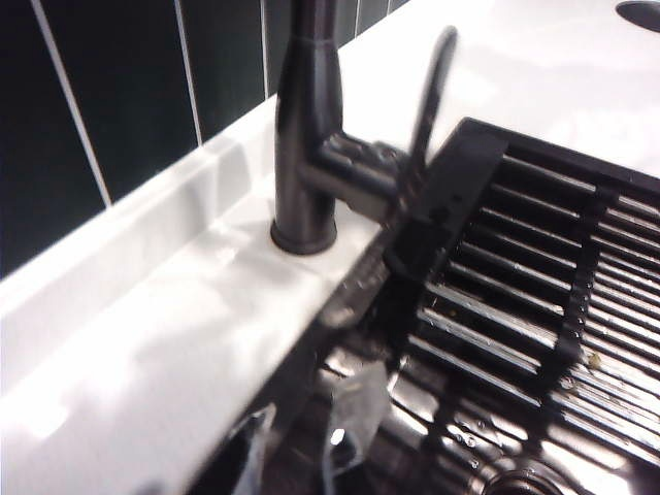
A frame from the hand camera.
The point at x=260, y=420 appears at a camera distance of 23.7 cm.
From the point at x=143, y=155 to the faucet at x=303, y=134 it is 9.2 cm.
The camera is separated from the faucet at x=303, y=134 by 26.1 cm.
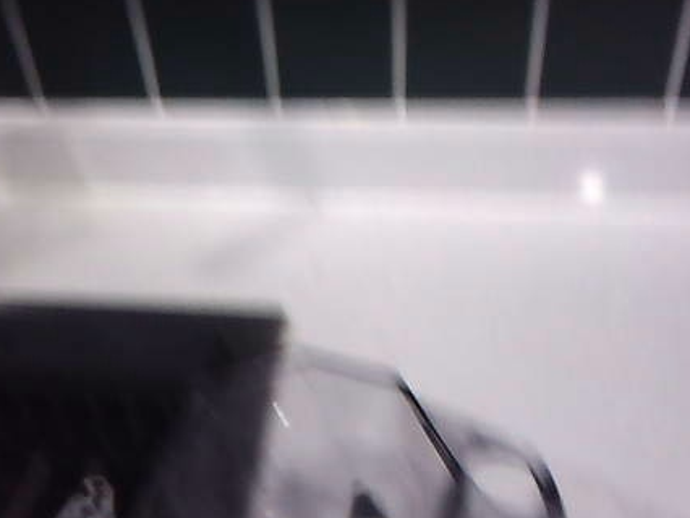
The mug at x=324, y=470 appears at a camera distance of 31.4 cm.
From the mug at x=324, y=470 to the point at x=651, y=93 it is 28.1 cm.
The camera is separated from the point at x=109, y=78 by 44.8 cm.
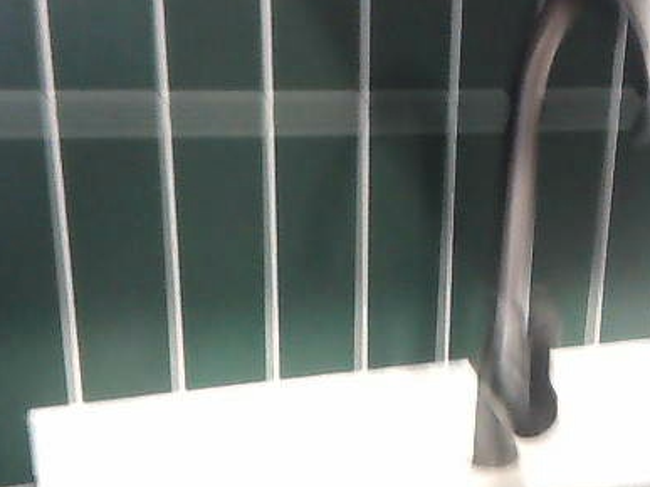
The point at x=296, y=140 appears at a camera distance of 58.7 cm.
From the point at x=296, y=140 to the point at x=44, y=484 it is 31.8 cm.
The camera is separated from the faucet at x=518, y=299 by 57.2 cm.
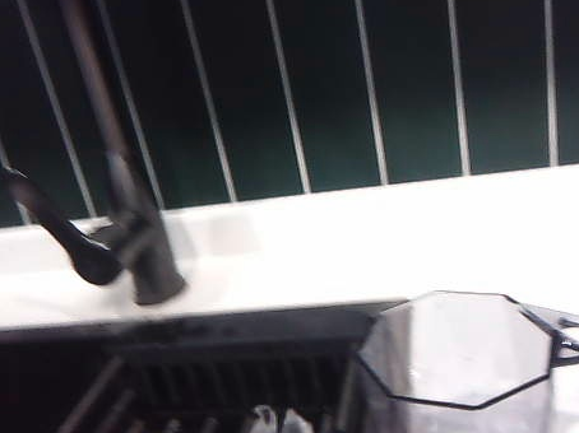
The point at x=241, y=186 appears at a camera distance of 58.2 cm.
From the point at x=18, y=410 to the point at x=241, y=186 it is 28.8 cm.
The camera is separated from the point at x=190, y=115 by 56.4 cm.
